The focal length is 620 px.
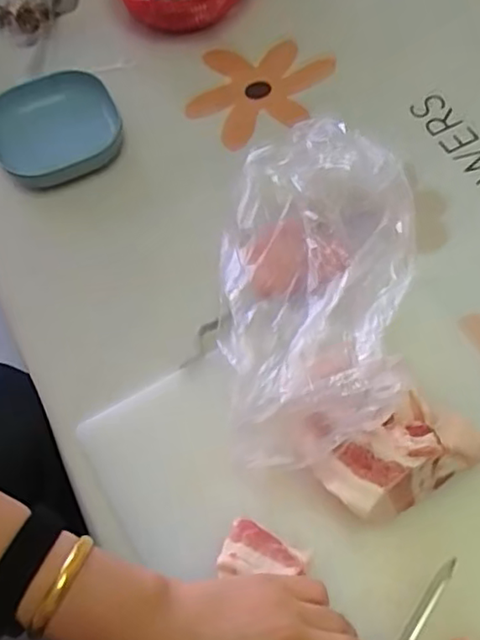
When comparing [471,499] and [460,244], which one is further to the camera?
[460,244]

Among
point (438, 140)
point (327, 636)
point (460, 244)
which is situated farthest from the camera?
point (438, 140)

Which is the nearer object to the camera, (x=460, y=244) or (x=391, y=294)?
(x=391, y=294)

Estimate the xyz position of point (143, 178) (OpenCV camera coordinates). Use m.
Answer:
(-0.105, -0.153, 0.702)

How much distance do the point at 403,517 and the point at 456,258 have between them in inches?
10.23

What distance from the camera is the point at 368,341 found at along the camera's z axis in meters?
0.398

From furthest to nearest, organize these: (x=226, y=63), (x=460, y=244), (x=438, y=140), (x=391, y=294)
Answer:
(x=226, y=63)
(x=438, y=140)
(x=460, y=244)
(x=391, y=294)

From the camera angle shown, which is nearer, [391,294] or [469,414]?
[391,294]

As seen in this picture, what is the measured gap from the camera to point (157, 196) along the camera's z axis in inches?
27.44

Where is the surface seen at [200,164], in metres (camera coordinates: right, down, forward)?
(-0.042, -0.167, 0.698)

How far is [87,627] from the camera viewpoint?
34.4 cm

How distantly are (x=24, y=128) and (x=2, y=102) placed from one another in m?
0.055

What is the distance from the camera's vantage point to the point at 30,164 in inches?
25.86

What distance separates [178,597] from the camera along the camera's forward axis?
1.190ft

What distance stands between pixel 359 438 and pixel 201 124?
437mm

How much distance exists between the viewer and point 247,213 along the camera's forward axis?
566mm

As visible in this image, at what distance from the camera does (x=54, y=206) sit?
69.4 cm

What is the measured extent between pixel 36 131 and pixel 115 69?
5.92 inches

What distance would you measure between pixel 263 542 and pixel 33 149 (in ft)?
1.522

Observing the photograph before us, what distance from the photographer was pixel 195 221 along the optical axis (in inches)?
26.89

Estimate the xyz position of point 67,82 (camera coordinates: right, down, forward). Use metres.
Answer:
(-0.190, -0.259, 0.719)

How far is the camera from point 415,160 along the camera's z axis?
67.7cm

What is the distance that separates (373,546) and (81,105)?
534mm
